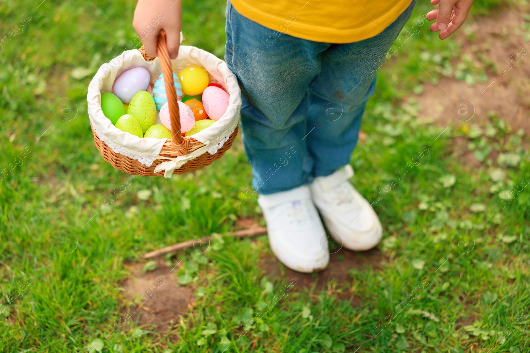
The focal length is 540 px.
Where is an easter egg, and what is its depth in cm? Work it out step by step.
Location: (143, 109)
Edge pixels: (139, 91), (147, 130)
Size in the image = sqrt((147 - 139)^2 + (130 - 91)^2) = 40 px
True size ≈ 5.8 cm
Distance = focal length * true size / size in the image = 540 * 5.8 / 40 = 78.3 cm
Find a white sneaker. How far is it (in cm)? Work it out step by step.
Location: (295, 230)
Edge pixels: (279, 193), (314, 271)
Size in the image = sqrt((314 - 279)^2 + (271 - 193)^2) = 85 px
True size ≈ 15.3 cm
Distance = focal length * true size / size in the image = 540 * 15.3 / 85 = 97.2 cm
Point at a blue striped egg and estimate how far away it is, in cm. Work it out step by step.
Location: (161, 90)
Edge pixels: (155, 99), (179, 80)
Size in the image = sqrt((179 - 155)^2 + (99 - 80)^2) = 31 px
True size ≈ 4.6 cm
Distance = focal length * true size / size in the image = 540 * 4.6 / 31 = 80.1 cm
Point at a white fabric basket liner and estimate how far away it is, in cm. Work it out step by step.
Location: (155, 145)
Edge pixels: (88, 113), (240, 100)
Size in the image = sqrt((240 - 88)^2 + (113 - 100)^2) = 153 px
True size ≈ 20.3 cm
Distance = focal length * true size / size in the image = 540 * 20.3 / 153 = 71.6 cm
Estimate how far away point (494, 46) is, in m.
1.300
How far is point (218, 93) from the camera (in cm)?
78.4
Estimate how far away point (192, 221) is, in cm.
99.8
